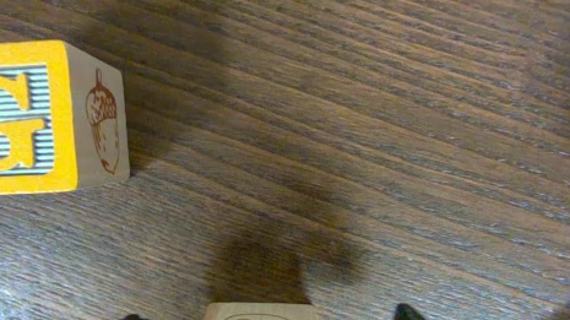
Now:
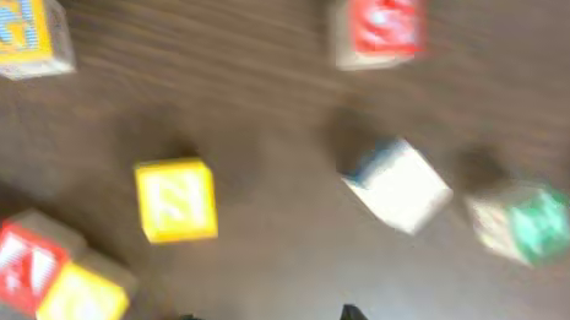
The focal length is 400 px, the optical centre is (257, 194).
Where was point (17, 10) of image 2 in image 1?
[24, 96]
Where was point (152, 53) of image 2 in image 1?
[263, 160]
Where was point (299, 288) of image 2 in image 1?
out of view
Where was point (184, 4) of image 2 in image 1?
[330, 77]
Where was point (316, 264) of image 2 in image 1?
out of view
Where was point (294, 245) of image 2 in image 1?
out of view
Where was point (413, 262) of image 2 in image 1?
out of view
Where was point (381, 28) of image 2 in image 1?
out of view
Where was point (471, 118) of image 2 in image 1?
out of view
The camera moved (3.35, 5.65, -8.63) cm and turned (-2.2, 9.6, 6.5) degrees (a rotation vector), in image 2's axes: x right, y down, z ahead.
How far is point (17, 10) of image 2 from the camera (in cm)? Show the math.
Same point in image 1: (24, 96)
Lens distortion: small
Corrected for the turn = (24, 96) rotated by (2.2, -9.6, -6.5) degrees = (-92, 101)
Disparity in x = -92 - 17 = -109 px
Pixels from centre = -92 - 257 = -349 px
Depth = (focal length · move right - pixels from centre · move ahead) / disparity = (400 · 3.35 - (-349) · (-8.63)) / (-109) = (1340 - 3011.87) / (-109) = -1671.87 / (-109) = 15.3 cm
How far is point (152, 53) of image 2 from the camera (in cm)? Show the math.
Same point in image 1: (263, 160)
Lens distortion: small
Corrected for the turn = (263, 160) rotated by (2.2, -9.6, -6.5) degrees = (191, 147)
Disparity in y = 147 - 53 = 94 px
Pixels from centre = 147 - 194 = -47 px
Depth = (focal length · move down - pixels from centre · move ahead) / disparity = (400 · 5.65 - (-47) · (-8.63)) / 94 = (2260 - 405.61) / 94 = 1854.39 / 94 = 19.7 cm
